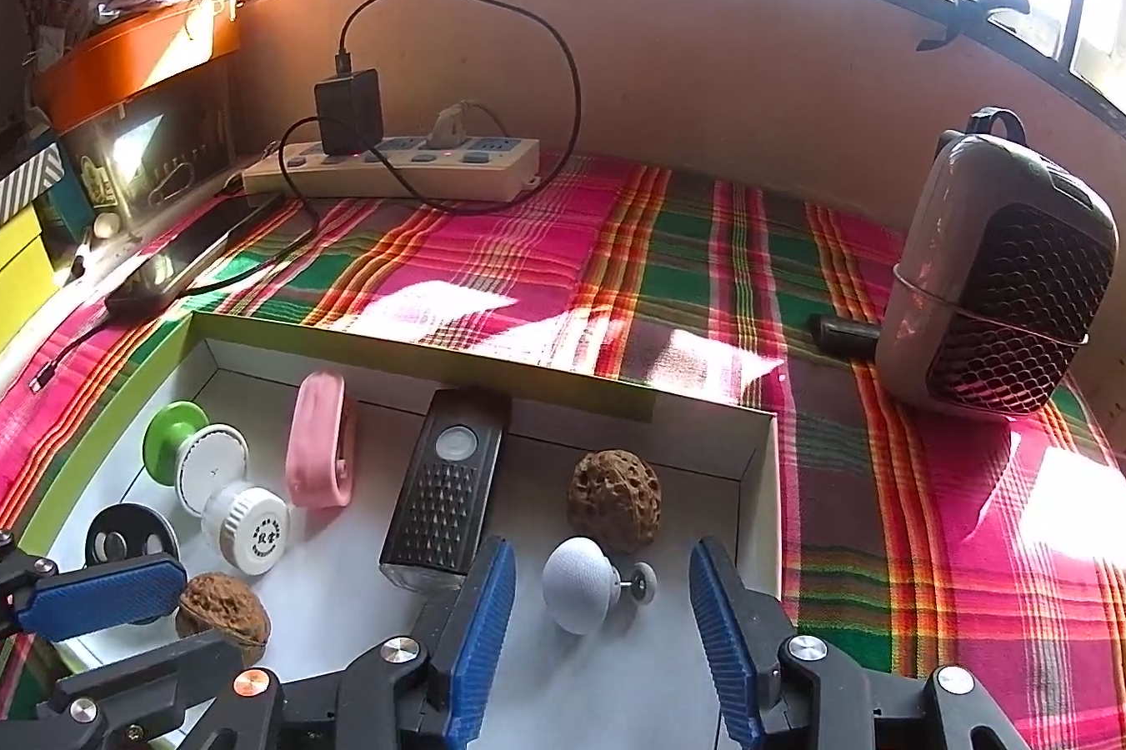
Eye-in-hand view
**Question:** If the image is revealed gradually from the bottom up, which of the power strip or the walnut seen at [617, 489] appears last? Answer in JSON.
**Answer:** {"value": "the power strip"}

**Question:** Switching sharp focus from the power strip to the walnut, should the focus distance move nearer or farther? Answer in JSON.
**Answer:** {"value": "nearer"}

**Question:** Were the two exactly the same model, which would appear tinier in this gripper's view, the power strip or the walnut? Answer in JSON.
**Answer:** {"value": "the power strip"}

